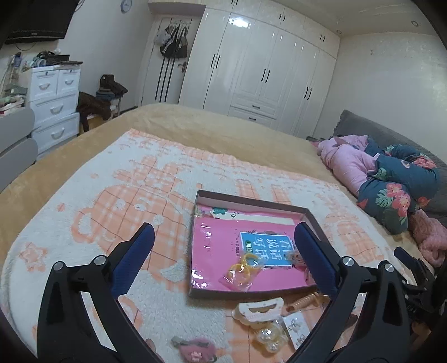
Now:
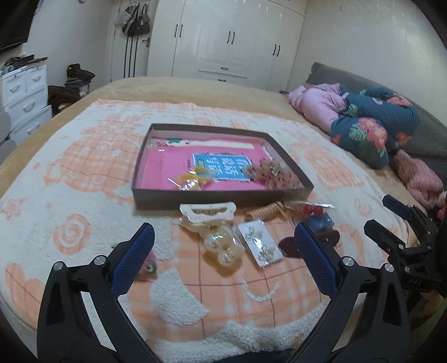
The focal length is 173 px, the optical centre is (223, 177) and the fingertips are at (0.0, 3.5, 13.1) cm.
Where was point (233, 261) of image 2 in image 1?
[278, 348]
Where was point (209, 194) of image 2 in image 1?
[263, 293]
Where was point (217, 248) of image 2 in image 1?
[268, 341]
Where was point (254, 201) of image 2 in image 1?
[296, 293]
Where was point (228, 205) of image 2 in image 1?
[278, 301]
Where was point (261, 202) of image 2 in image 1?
[301, 292]
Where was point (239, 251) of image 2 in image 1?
[284, 342]
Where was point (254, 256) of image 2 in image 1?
[293, 343]
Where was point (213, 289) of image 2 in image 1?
out of view
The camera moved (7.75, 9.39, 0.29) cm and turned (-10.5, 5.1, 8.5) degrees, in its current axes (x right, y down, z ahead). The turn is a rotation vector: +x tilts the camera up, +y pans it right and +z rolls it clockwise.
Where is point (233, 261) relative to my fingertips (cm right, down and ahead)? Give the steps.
In image 1: (278, 348)
Lens distortion: too large to triangulate
Depth ≈ 16.8 cm
Right of the camera ≈ 1.1 cm
Down from the camera ≈ 8.9 cm
From the fingertips = (right, down, depth) − fingertips = (1.1, 8.9, 16.8) − (0.0, 3.5, 13.1) = (1.1, 5.4, 3.7) cm
Would closing now pinch that exact spot? no
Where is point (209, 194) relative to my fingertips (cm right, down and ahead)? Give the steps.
In image 1: (263, 293)
Lens distortion: too large to triangulate
Depth ≈ 22.6 cm
Right of the camera = (x − centre x) × depth ÷ focal length = (209 − 223) × 22.6 ÷ 173 = -1.8 cm
Down from the camera = (y − centre y) × depth ÷ focal length = (194 − 177) × 22.6 ÷ 173 = 2.2 cm
From the fingertips = (right, down, depth) − fingertips = (-1.8, 2.2, 22.6) − (0.0, 3.5, 13.1) = (-1.8, -1.3, 9.5) cm
Would closing now pinch that exact spot? no
